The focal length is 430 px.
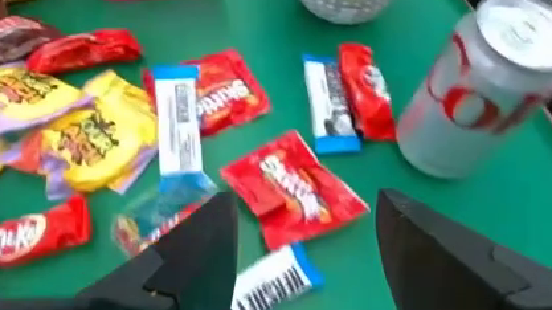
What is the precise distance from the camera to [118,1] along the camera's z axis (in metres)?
0.380

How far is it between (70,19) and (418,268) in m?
0.376

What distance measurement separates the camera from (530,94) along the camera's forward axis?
0.749 feet

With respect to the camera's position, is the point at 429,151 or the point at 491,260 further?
the point at 429,151

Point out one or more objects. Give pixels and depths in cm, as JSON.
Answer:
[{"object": "can", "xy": [487, 89], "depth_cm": 23.4}]

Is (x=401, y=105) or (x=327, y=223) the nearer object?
(x=327, y=223)

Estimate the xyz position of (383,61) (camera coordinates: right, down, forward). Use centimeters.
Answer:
(9.3, -8.1, 37.5)

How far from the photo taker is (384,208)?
10.1cm

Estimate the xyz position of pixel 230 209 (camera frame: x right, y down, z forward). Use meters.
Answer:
(-0.010, 0.012, 0.093)

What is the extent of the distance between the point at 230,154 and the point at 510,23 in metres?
0.193

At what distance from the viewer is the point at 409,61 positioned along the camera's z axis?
0.378 m

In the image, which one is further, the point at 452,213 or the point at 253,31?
the point at 253,31

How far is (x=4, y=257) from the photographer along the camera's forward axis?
0.804ft

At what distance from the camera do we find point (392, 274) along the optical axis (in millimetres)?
97

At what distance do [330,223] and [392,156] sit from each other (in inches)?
3.25

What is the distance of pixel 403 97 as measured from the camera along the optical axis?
0.358 m

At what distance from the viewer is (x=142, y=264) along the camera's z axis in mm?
69

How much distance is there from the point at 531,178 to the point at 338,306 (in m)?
0.183
